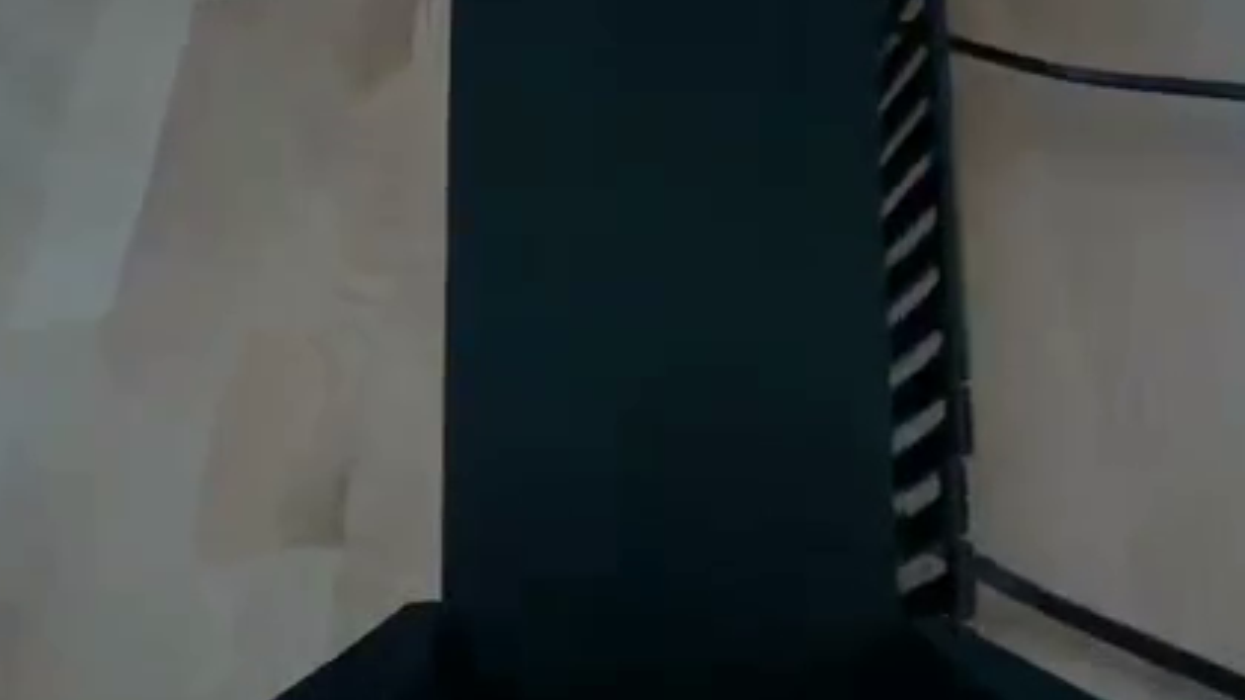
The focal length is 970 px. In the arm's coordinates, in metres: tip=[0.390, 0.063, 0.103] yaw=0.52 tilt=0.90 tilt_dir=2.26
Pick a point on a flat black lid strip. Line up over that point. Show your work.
Flat black lid strip: pixel (656, 395)
Going straight down, the gripper lands at: (673, 651)
Gap right in the picture ~ 0.001 m
Gap up in the picture ~ 0.025 m
Picture right, in the arm's axes = (cos(yaw), sin(yaw)) = (cos(0.52), sin(0.52)) = (0.868, 0.497)
Picture up, in the arm's axes = (-sin(yaw), cos(yaw)) = (-0.497, 0.868)
Move = gap right * picture right + gap up * picture up = 0.001 * (0.868, 0.497) + 0.025 * (-0.497, 0.868) = (-0.012, 0.022) m
Target = tip + move = (0.390, 0.063) + (-0.012, 0.022) = (0.378, 0.085) m
Distance to move = sqrt((-0.012)**2 + 0.022**2) = 0.025 m
Already lined up (within 0.02 m)? 0.025 >= 0.02, so no
